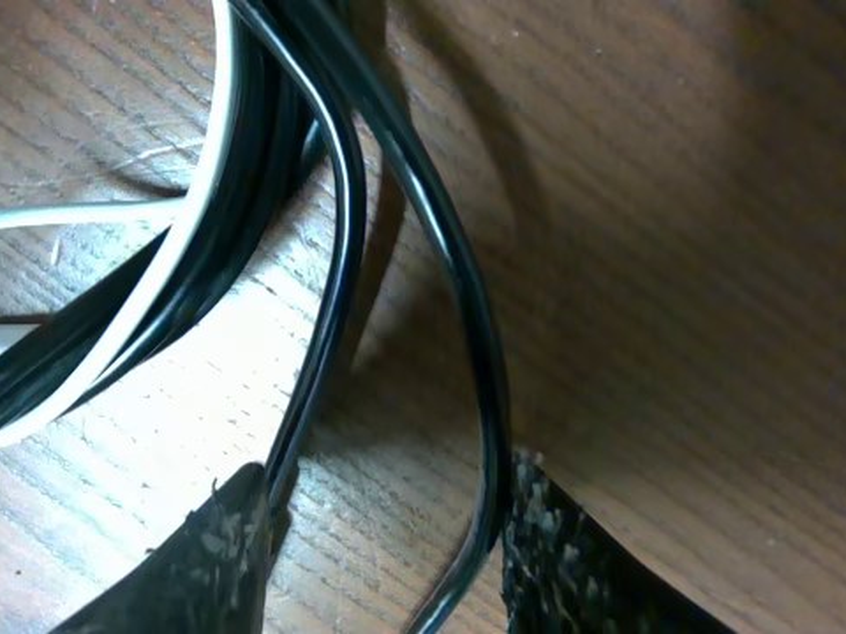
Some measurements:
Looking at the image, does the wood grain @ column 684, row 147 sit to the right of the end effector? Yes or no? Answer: yes
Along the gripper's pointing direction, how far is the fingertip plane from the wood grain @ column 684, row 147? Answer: 12mm
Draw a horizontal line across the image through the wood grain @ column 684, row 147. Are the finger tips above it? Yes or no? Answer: no
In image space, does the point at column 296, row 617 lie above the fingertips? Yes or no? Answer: no
